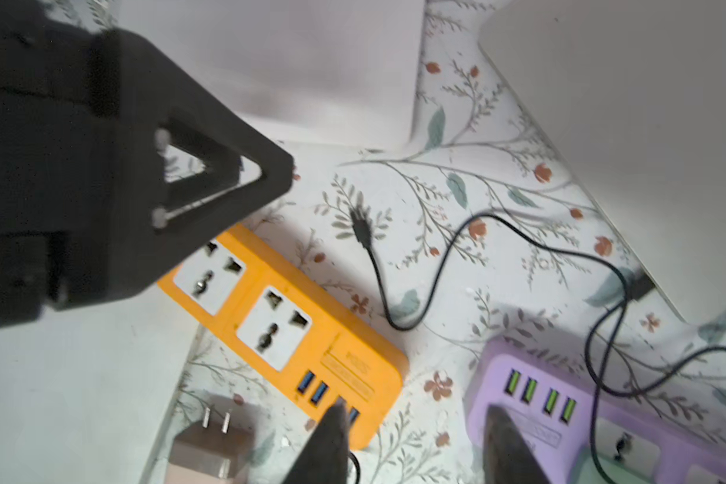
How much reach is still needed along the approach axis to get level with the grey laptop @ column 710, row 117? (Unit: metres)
about 0.173 m
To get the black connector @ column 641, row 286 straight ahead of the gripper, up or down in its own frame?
down
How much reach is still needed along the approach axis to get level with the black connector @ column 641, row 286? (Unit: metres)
about 0.129 m
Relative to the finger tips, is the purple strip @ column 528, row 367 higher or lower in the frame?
higher
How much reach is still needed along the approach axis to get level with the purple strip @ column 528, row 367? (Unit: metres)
about 0.093 m
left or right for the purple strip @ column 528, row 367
right
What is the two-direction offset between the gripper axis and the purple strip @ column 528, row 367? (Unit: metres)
0.060 m to the right / 0.080 m down
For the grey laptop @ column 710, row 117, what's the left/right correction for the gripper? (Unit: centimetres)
17.5 cm to the right
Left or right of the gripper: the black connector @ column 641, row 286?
right
